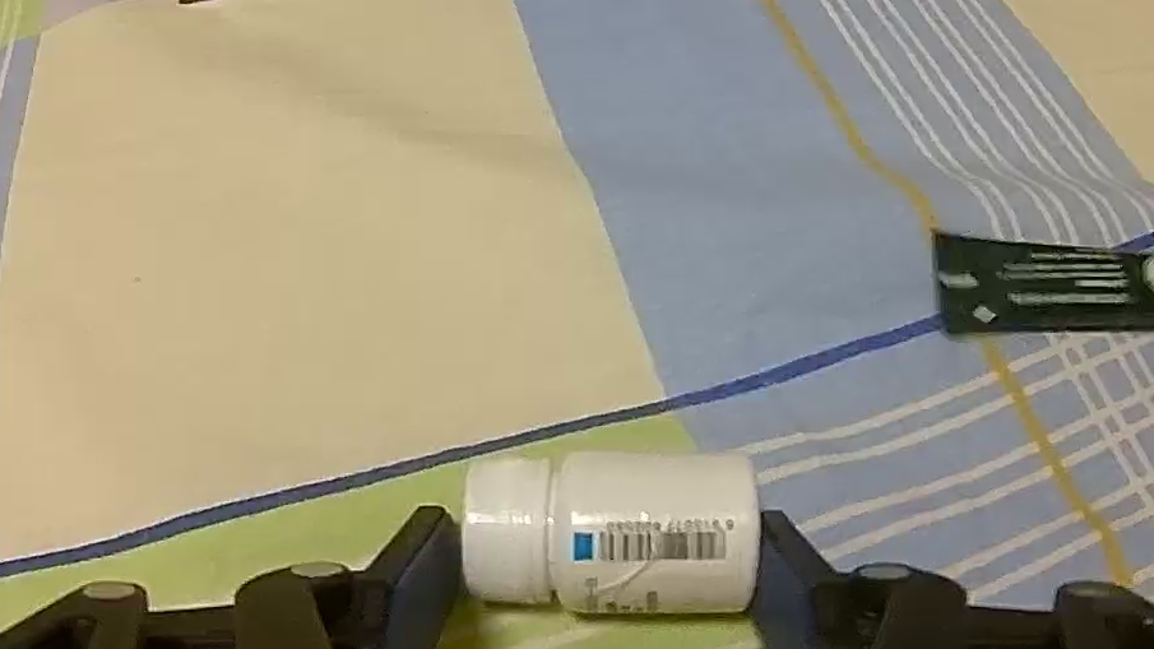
[INFO] distance from camera to the white pill bottle: 14.5cm
[INFO] width of the white pill bottle in scene: 2.6cm
[INFO] physical length of the white pill bottle: 4.7cm
